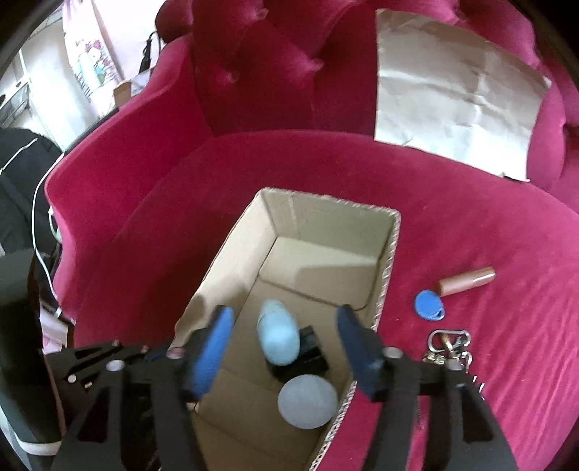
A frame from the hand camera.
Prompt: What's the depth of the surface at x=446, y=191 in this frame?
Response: 23.3 centimetres

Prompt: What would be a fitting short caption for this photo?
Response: Robot gripper over an open box

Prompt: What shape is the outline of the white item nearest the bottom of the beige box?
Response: It is round.

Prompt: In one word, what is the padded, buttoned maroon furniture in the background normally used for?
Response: Sitting

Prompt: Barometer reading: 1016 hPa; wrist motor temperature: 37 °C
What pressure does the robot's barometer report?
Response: 1016 hPa

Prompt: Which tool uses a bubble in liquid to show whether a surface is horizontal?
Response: A spirit level

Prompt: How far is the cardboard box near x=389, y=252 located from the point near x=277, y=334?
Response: 9.1 centimetres

